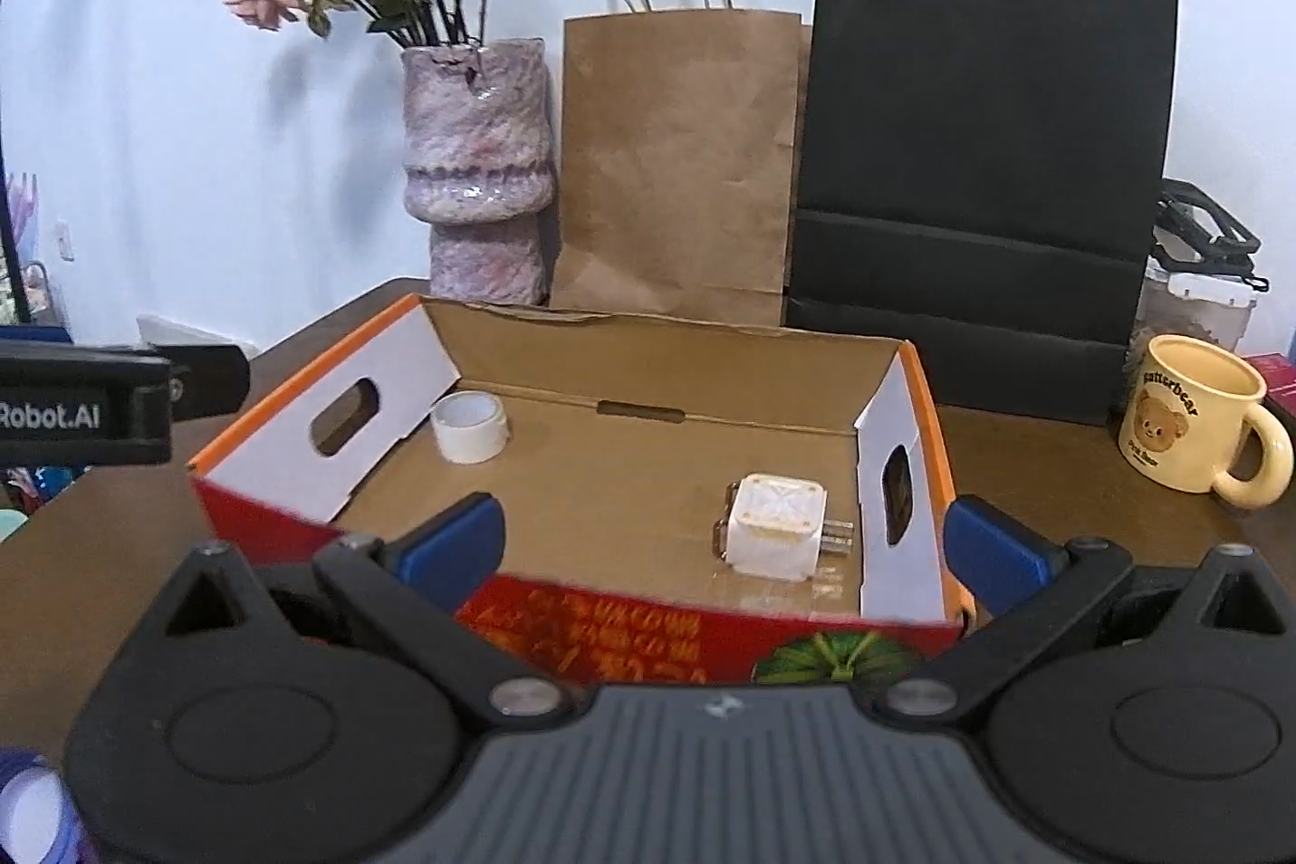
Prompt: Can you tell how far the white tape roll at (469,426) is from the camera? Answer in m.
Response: 0.359 m

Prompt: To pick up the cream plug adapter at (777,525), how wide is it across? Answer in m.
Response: 0.049 m

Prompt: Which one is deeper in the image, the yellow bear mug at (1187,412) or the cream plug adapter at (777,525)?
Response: The yellow bear mug

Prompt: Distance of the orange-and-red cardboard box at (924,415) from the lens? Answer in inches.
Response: 12.4 in

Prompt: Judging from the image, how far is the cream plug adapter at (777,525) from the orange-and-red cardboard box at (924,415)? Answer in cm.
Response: 8.9 cm

